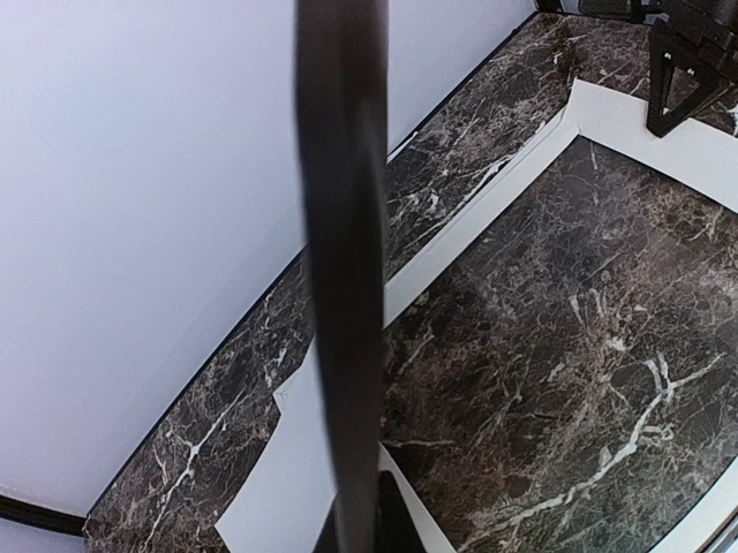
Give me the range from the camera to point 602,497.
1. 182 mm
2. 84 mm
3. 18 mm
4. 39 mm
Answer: 1. 182 mm
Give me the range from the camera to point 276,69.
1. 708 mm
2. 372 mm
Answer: 2. 372 mm
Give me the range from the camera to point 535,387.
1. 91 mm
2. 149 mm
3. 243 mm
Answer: 3. 243 mm
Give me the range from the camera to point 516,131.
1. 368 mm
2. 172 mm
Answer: 1. 368 mm
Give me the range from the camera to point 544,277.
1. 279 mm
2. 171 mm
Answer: 1. 279 mm
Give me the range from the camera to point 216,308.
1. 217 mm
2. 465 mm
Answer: 2. 465 mm
